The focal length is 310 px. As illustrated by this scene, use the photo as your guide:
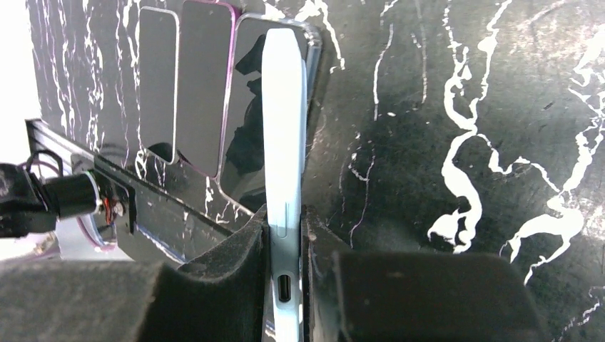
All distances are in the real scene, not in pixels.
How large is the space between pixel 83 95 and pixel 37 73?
199 millimetres

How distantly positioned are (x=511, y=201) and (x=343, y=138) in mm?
101

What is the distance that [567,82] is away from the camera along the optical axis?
13.4 centimetres

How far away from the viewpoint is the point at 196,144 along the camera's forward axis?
0.290 m

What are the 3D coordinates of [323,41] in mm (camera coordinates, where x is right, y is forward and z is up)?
(13, 201, 86)

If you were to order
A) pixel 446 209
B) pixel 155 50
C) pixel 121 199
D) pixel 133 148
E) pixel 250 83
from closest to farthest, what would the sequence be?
pixel 446 209 → pixel 250 83 → pixel 155 50 → pixel 133 148 → pixel 121 199

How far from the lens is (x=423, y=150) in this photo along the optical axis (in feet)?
0.576

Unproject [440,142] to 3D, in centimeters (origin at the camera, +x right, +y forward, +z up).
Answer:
(7.6, 16.9, 1.7)

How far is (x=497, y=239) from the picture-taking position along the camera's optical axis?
16.1cm

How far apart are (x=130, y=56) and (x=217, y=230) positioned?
0.224 metres

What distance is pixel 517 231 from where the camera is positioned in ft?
0.508

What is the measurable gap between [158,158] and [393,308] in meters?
0.353

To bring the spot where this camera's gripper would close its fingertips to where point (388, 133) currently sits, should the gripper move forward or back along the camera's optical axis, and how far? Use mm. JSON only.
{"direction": "forward", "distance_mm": 37}

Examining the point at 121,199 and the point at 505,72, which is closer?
the point at 505,72

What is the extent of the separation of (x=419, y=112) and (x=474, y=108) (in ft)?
0.089

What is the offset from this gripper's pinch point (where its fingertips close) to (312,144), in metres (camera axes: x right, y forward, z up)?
(0.015, 0.071, 0.038)

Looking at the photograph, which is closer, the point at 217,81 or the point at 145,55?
the point at 217,81

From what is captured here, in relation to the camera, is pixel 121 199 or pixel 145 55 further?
pixel 121 199

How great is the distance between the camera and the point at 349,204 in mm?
211

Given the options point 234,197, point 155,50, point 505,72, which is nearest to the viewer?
point 505,72

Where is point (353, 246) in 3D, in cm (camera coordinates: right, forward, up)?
(3.5, 21.4, -5.0)

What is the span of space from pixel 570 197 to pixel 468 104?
6.3cm

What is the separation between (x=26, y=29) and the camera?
1.787ft

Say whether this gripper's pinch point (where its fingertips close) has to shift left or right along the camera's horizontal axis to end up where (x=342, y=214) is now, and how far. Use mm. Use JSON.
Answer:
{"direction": "right", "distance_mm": 35}

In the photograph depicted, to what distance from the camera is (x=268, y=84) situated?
9.3 cm

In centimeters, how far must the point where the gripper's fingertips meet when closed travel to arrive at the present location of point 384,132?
8.1

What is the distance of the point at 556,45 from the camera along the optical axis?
0.134 m
